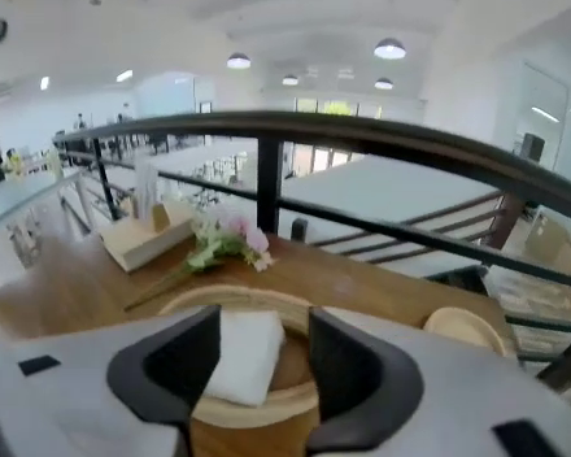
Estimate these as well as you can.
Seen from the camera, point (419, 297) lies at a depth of 0.3 metres.
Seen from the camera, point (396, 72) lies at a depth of 3.9 metres.
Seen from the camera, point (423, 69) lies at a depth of 3.5 metres.
